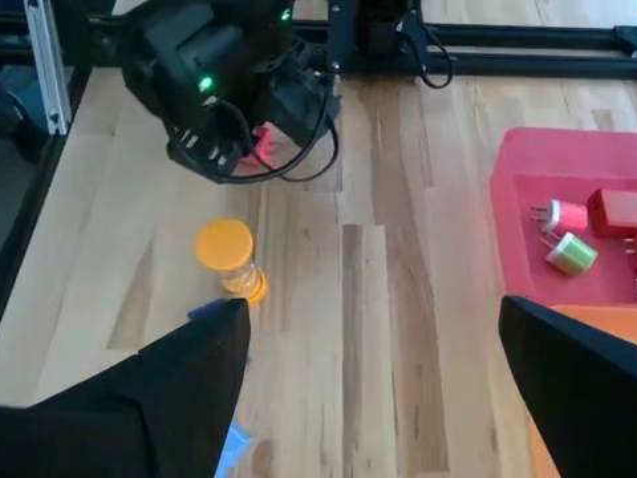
Query: How far is the small blue charger block located at (238, 438) from the tool's pointing line, up or down, in the wrist camera image?
Result: Roughly 20.8cm down.
Query: How far forward of the tool tip is the pink tray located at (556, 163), along the tool axis?
Result: 37.4cm ahead.
Query: how much to nudge the hand left or right for the pink tray
Result: Roughly 22.5cm to the right for the pink tray.
Query: Lateral offset direction of the small blue charger block located at (238, 438) relative to the TCP: left or right?
Result: I'm going with left.
